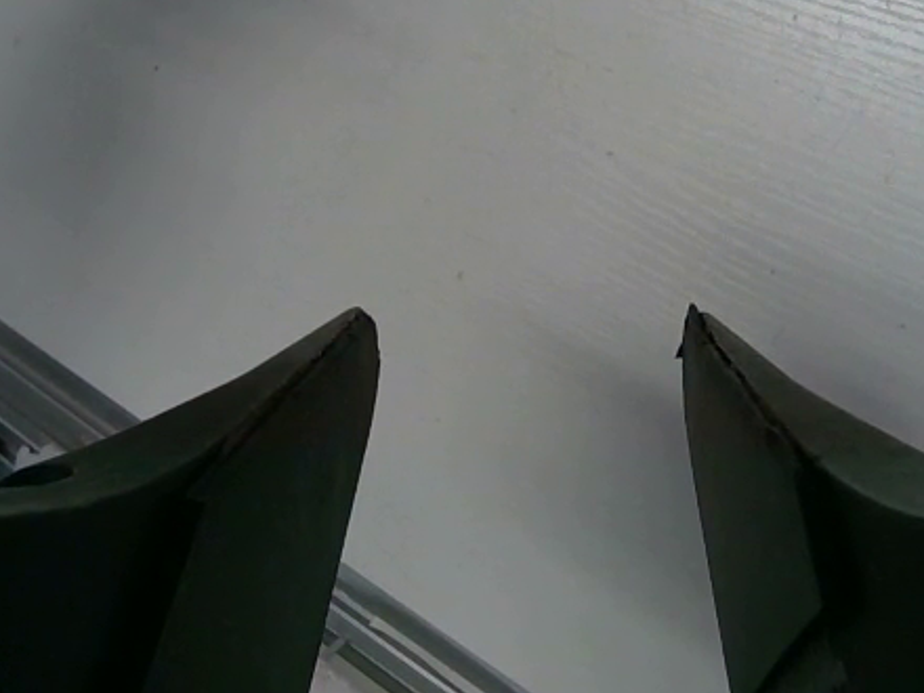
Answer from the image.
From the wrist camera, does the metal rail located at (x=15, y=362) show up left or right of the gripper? The metal rail located at (x=15, y=362)? left.
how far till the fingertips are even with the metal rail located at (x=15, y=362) 0.122 m forward.
